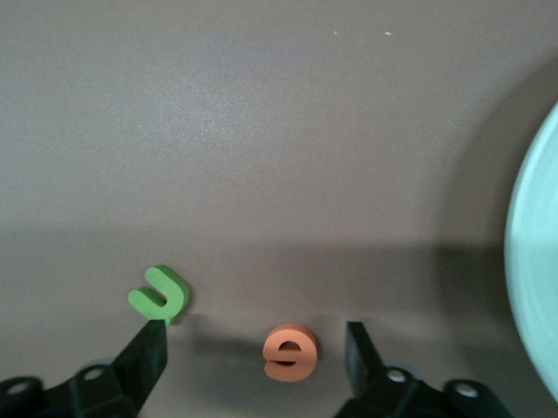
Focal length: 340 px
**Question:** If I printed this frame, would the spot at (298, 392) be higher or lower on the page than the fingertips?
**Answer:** lower

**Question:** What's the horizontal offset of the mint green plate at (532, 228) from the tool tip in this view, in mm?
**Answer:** 113 millimetres to the right

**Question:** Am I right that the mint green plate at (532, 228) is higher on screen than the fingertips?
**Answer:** yes

